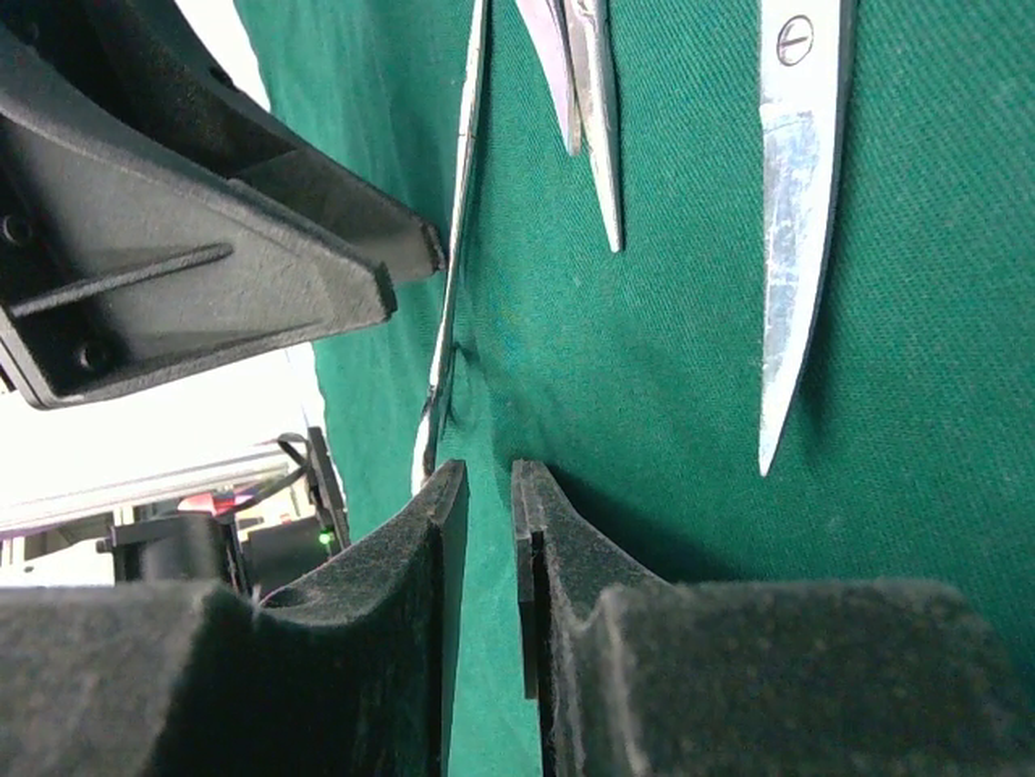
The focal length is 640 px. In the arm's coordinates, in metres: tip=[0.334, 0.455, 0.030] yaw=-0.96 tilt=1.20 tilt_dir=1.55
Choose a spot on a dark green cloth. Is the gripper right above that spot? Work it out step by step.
Dark green cloth: at (608, 368)
Going straight down, the gripper lands at: (518, 464)
Offset right in the picture ≈ 0.037 m
Offset up in the picture ≈ 0.033 m
Picture right, in the arm's axes = (cos(yaw), sin(yaw)) = (cos(-0.96), sin(-0.96)) = (0.574, -0.819)
Picture up, in the arm's axes = (-sin(yaw), cos(yaw)) = (0.819, 0.574)
Move = offset right × picture right + offset up × picture up = 0.037 × (0.574, -0.819) + 0.033 × (0.819, 0.574) = (0.048, -0.011) m
Target = tip + move = (0.334, 0.455) + (0.048, -0.011) = (0.382, 0.444) m
Length of the move = √(0.048² + (-0.011)²) = 0.049 m
Lined up (within 0.02 m)? 0.049 ≥ 0.02, so no
